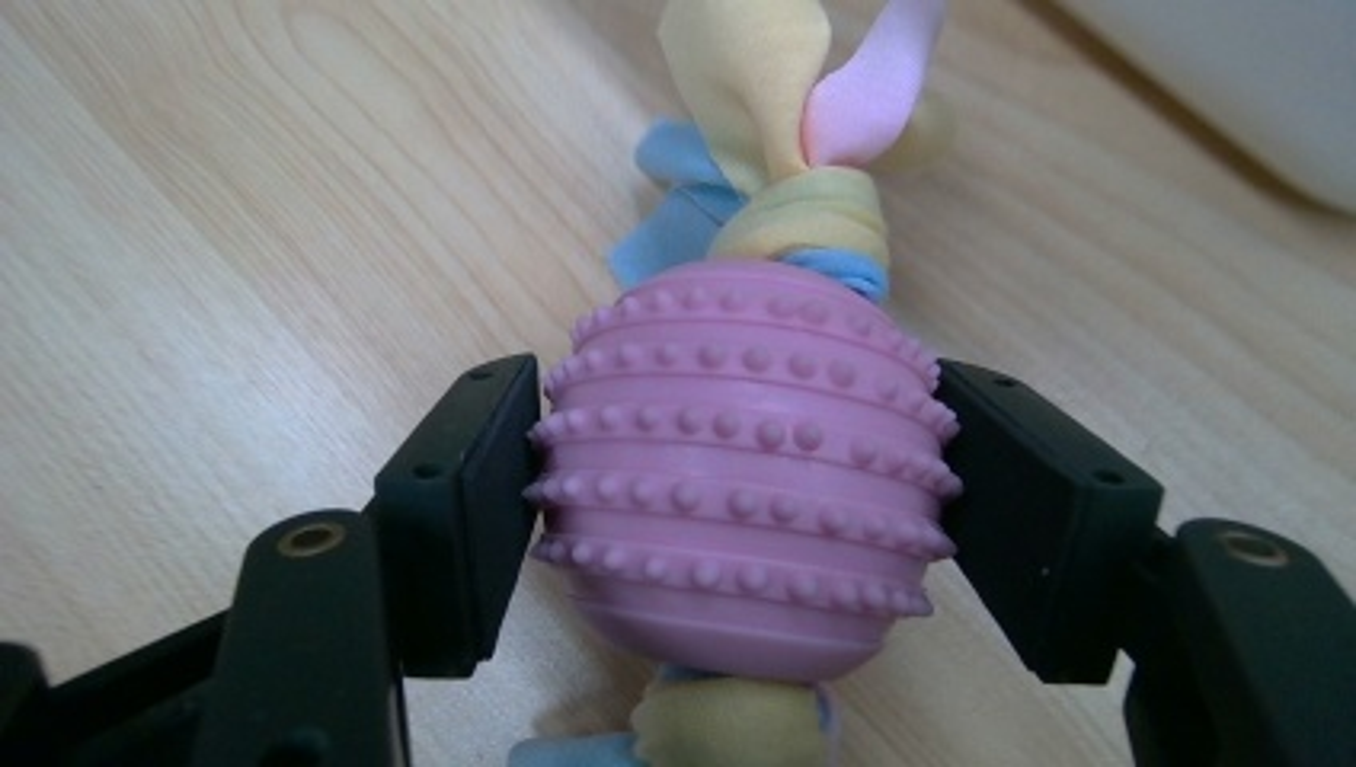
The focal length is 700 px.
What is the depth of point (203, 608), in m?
0.126
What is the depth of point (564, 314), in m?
0.138
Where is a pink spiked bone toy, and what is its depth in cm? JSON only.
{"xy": [746, 487], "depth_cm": 6.9}
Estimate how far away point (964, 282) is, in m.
0.141
